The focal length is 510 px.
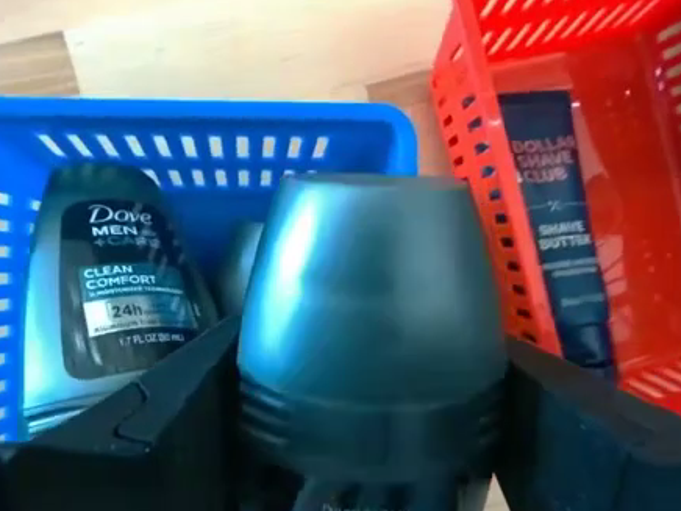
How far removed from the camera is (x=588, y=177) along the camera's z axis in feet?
0.633

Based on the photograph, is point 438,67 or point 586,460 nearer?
point 586,460

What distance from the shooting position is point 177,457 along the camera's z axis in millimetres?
66

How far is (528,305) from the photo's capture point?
13.3cm

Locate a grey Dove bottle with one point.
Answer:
[110,303]

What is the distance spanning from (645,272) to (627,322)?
0.020m

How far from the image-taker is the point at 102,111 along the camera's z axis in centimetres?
10.8

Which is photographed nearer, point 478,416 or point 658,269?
point 478,416

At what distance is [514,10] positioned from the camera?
0.513 feet

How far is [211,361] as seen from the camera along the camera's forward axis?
0.082 meters

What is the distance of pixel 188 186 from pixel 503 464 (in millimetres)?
117

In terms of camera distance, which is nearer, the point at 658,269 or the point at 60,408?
the point at 60,408

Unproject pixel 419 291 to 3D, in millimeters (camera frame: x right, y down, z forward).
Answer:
(11, 5, 74)

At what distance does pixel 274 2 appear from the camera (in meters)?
0.175

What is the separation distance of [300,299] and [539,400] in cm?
3.9

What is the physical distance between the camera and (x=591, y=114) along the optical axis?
0.634ft

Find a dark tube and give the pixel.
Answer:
(555, 200)

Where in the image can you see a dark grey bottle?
(369, 278)

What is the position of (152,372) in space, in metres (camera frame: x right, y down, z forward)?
(-0.029, 0.018, 0.077)

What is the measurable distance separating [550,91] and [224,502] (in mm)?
171
